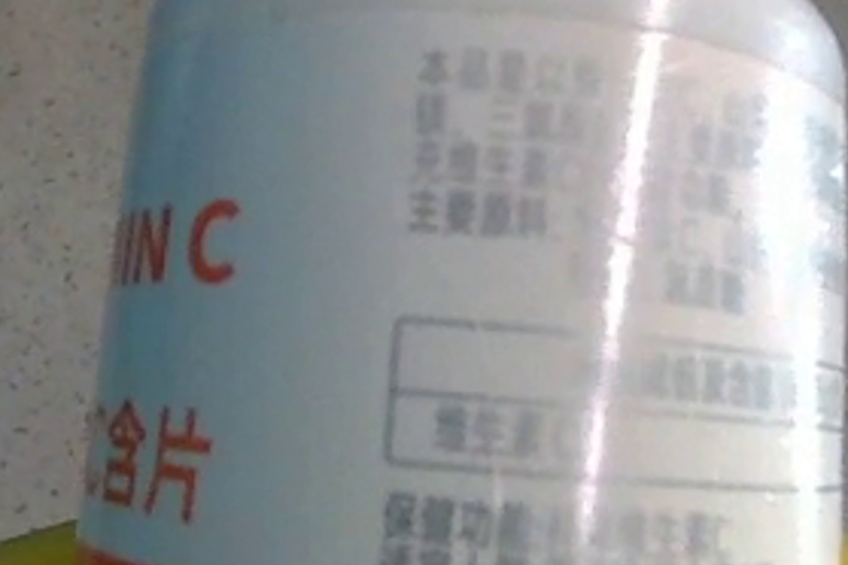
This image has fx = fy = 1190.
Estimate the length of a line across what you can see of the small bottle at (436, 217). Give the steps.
Physical span ≈ 3.9 cm
Endpoints: (124, 202), (844, 237)
Span in the image = √((844 − 124)² + (237 − 202)²) = 721 px
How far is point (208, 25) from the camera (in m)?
0.061
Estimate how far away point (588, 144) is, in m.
0.054
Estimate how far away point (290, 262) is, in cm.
5.4
